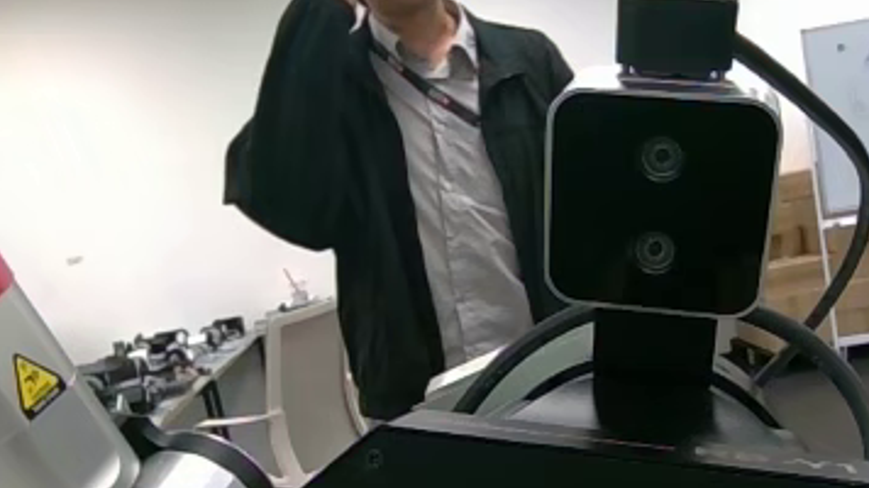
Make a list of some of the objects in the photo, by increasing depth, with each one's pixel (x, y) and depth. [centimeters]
cardboard box: [792, 274]; 468.5 cm
cardboard box: [794, 186]; 469.4 cm

